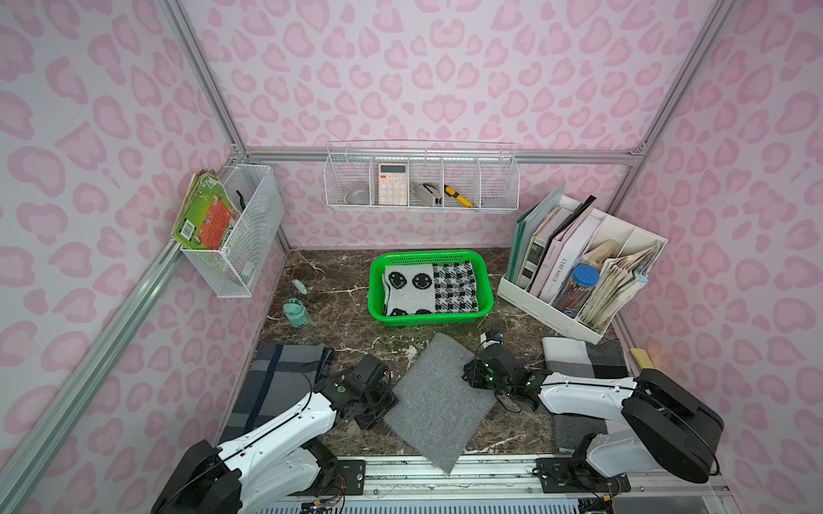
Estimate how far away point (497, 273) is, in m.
1.153
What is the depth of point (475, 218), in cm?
118.0
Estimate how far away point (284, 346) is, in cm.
96.1
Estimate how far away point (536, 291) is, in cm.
97.9
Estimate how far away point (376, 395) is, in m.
0.745
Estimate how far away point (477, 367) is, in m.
0.793
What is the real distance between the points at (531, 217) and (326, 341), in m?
0.701
